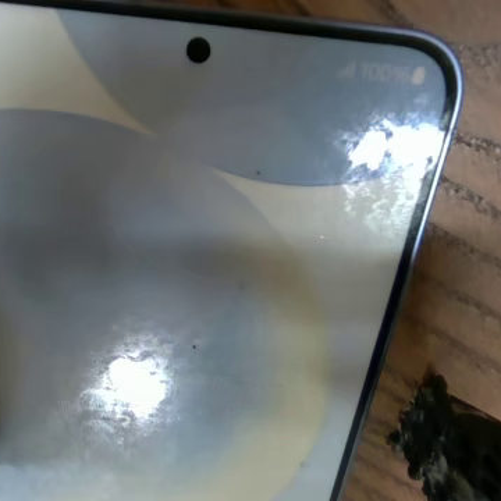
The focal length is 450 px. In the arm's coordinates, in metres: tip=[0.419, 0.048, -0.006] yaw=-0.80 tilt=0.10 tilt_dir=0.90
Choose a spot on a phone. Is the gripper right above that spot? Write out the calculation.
Phone: pixel (196, 150)
Where the gripper would land: (198, 411)
Offset right in the picture ≈ 0.000 m
Offset up in the picture ≈ 0.054 m
Picture right, in the arm's axes = (cos(yaw), sin(yaw)) = (cos(-0.80), sin(-0.80)) = (0.697, -0.717)
Picture up, in the arm's axes = (-sin(yaw), cos(yaw)) = (0.717, 0.697)
Move = offset right × picture right + offset up × picture up = 0.000 × (0.697, -0.717) + 0.054 × (0.717, 0.697) = (0.039, 0.038) m
Goal = tip + move = (0.419, 0.048) + (0.039, 0.038) = (0.458, 0.086) m
Distance to move = √(0.039² + 0.038²) = 0.054 m
Lined up (within 0.02 m)? 0.054 ≥ 0.02, so no
